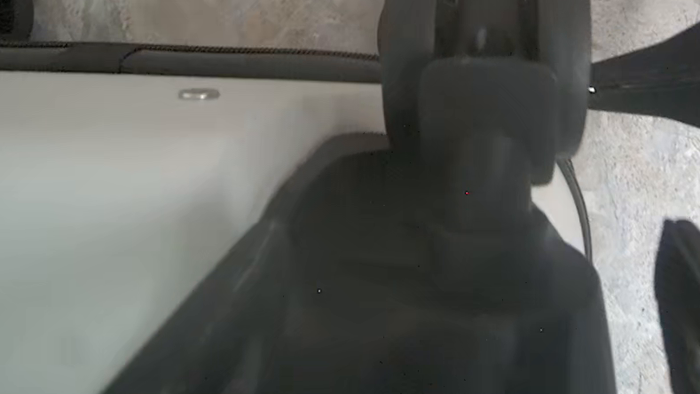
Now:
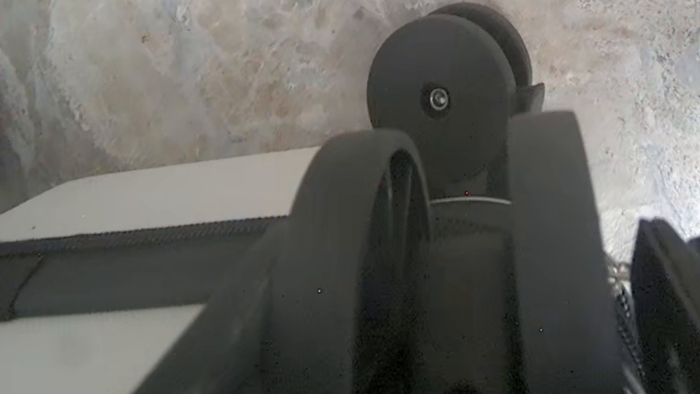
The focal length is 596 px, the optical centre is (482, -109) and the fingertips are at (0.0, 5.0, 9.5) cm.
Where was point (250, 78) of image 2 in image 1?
[282, 22]
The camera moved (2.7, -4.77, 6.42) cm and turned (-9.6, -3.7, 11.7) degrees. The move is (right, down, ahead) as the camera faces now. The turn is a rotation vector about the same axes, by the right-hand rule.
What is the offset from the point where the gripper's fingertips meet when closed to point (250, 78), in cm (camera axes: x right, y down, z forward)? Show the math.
Same point in image 1: (282, 22)
Lens distortion: small
Corrected for the turn = (282, 22) rotated by (9.6, 3.7, -11.7) degrees = (348, -49)
Disparity in y = -49 − 78 = -127 px
Pixels from centre = -49 − (-109) = 60 px
Depth = (focal length × move down − pixels from centre × move ahead) / disparity = (596 × (-4.77) − 60 × 6.42) / (-127) = (-2842.92 − 385.2) / (-127) = -3228.12 / (-127) = 25.4 cm
Right of the camera ≈ -9.8 cm
Down from the camera ≈ 7.4 cm
From the fingertips = (right, down, depth) − fingertips = (-9.8, 7.4, 25.4) − (0.0, 5.0, 9.5) = (-9.8, 2.4, 15.9) cm
If I closed now, would that point be between the fingertips? no
